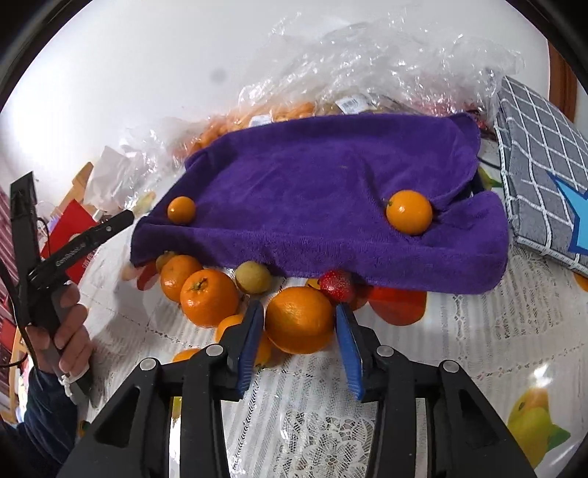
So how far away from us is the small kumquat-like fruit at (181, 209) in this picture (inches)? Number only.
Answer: 9.0
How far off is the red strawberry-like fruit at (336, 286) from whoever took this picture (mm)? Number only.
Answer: 131
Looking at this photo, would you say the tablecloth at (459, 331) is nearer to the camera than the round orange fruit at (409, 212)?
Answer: yes
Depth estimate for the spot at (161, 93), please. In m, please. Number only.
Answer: 0.394
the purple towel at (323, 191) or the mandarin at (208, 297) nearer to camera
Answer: mandarin
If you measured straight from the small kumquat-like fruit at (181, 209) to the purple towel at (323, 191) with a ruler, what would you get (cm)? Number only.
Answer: 15.6
